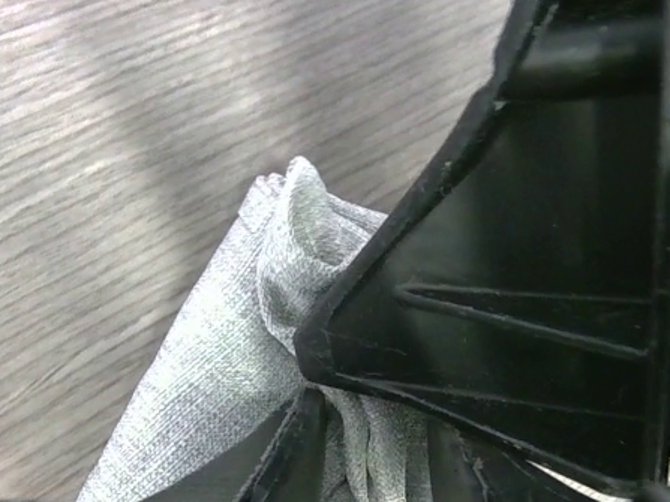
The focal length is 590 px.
<question>Within 0.7 in, is the end effector aimed at the cloth located at x=224, y=372?</question>
<answer>No.</answer>
